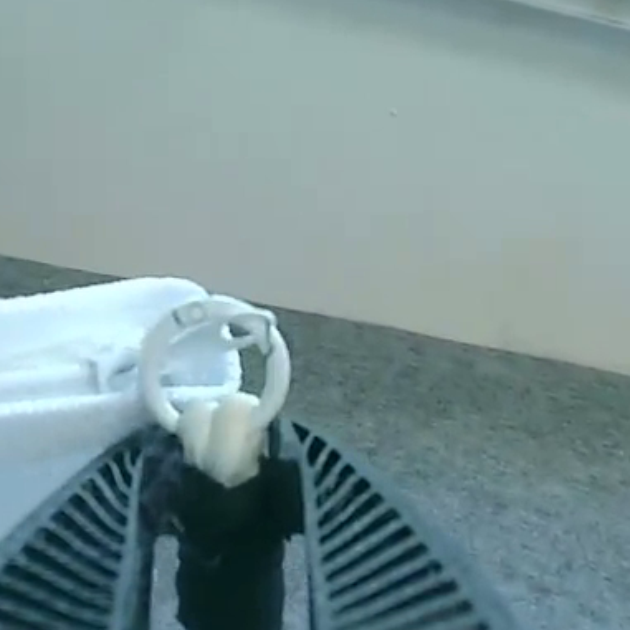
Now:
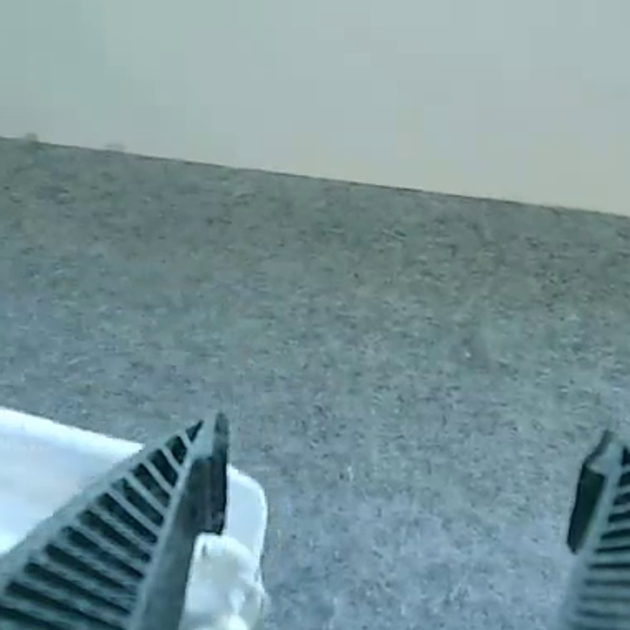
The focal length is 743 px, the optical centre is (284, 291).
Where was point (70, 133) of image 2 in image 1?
out of view
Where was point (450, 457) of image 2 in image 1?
hidden
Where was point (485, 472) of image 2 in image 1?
hidden
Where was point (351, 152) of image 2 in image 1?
[175, 260]
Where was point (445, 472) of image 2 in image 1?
hidden
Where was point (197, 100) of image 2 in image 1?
[24, 198]
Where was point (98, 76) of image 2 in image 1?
out of view
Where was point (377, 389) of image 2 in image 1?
hidden
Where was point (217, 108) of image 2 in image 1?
[44, 207]
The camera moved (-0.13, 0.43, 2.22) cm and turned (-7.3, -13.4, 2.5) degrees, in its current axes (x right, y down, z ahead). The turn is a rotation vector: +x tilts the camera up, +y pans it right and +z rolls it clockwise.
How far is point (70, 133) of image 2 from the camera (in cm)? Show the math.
Same point in image 1: out of view, so can't triangulate
Depth by eye ≈ 53.0 cm
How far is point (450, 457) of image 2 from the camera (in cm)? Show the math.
Same point in image 1: hidden, so can't triangulate
Depth by eye ≈ 32.6 cm
